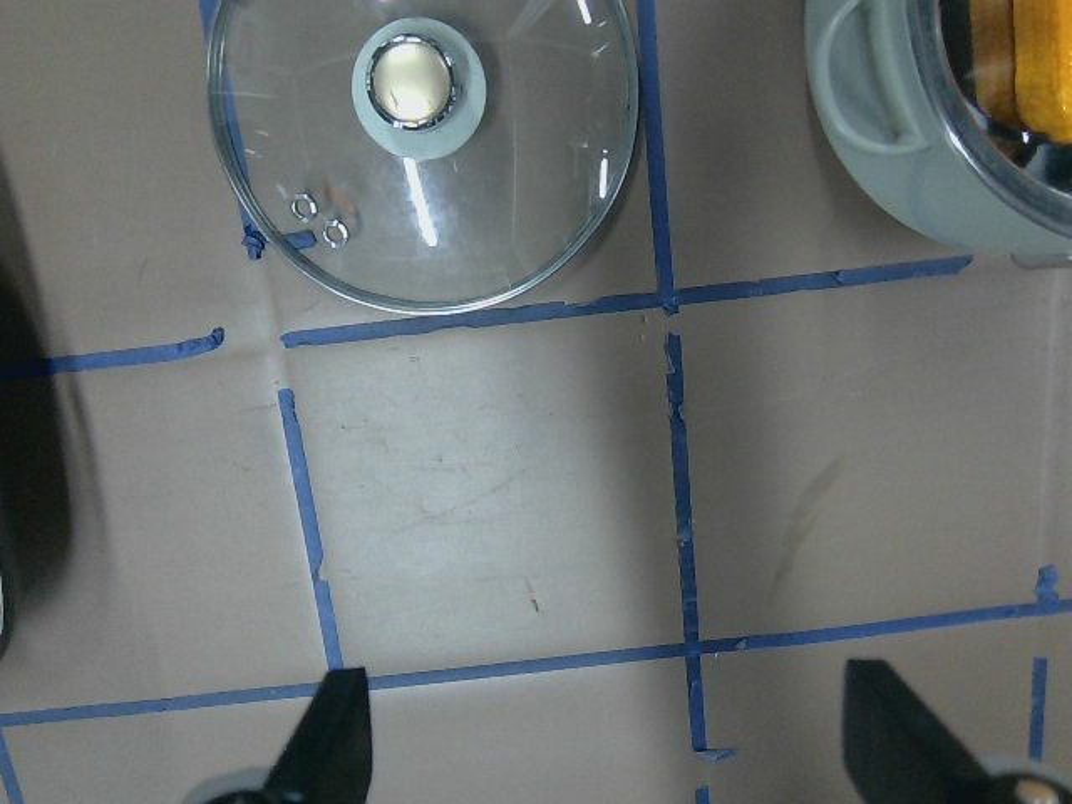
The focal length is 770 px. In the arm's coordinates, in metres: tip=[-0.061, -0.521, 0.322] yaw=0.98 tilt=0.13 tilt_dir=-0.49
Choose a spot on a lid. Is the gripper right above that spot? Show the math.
Lid: at (438, 143)
Spot straight below the gripper: (553, 374)
Offset right in the image ~ -0.061 m
Offset up in the image ~ 0.134 m
Image right, in the arm's axes = (cos(yaw), sin(yaw)) = (cos(0.98), sin(0.98)) = (0.557, 0.830)
Image up, in the arm's axes = (-sin(yaw), cos(yaw)) = (-0.830, 0.557)
Move = offset right * image right + offset up * image up = -0.061 * (0.557, 0.830) + 0.134 * (-0.830, 0.557) = (-0.145, 0.024) m
Target = tip + move = (-0.061, -0.521) + (-0.145, 0.024) = (-0.206, -0.497) m
Length of the move = sqrt((-0.145)**2 + 0.024**2) = 0.147 m
Lined up (within 0.02 m)? 0.147 >= 0.02, so no
